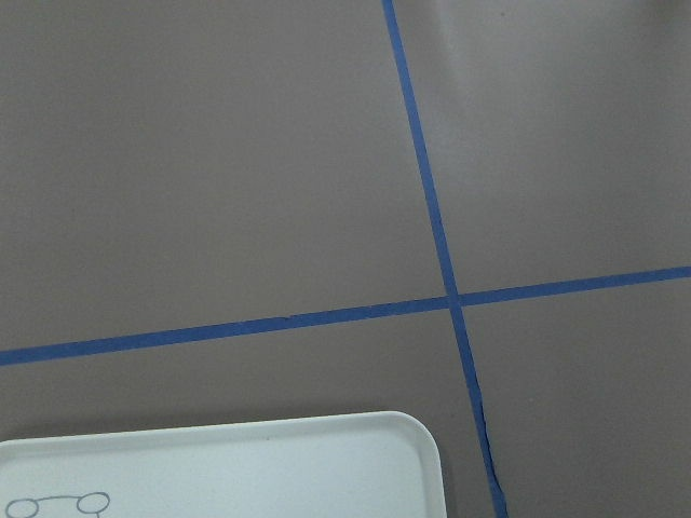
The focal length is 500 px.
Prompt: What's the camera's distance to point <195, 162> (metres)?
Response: 0.398 metres

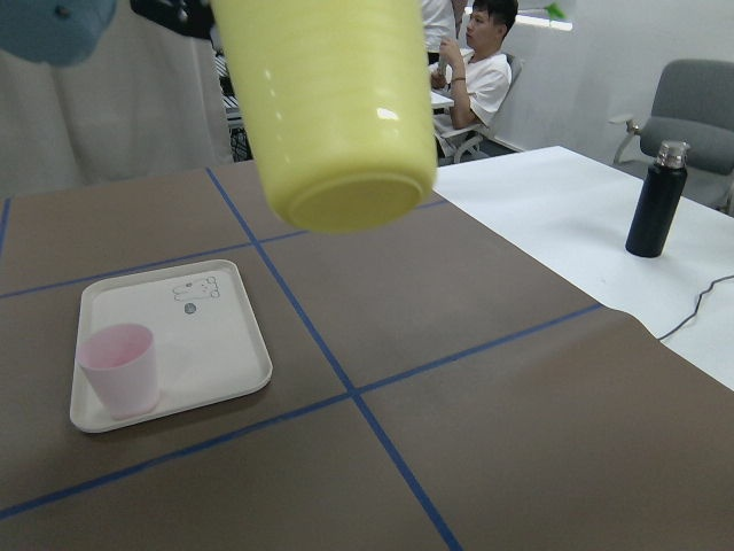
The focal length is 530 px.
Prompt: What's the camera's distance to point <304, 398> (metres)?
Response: 0.608 metres

